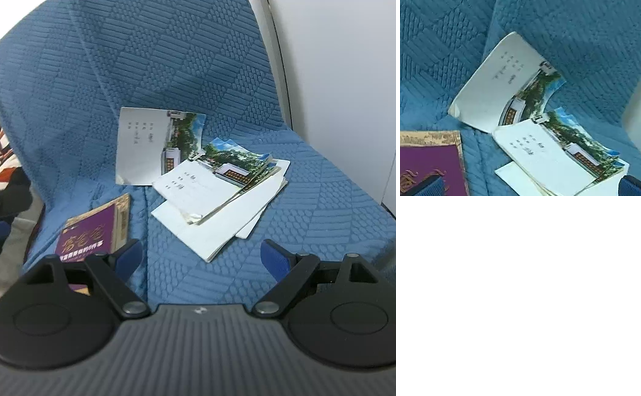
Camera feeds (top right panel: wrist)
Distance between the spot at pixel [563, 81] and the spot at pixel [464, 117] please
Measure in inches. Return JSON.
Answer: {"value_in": 8.9}
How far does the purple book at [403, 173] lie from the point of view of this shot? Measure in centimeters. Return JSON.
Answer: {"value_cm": 33.3}
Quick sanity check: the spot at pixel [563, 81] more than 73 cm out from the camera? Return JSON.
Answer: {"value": false}
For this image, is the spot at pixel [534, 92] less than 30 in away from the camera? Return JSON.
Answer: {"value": true}
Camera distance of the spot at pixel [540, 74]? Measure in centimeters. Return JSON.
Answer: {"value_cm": 54.0}
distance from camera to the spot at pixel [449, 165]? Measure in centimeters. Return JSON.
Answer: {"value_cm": 36.7}
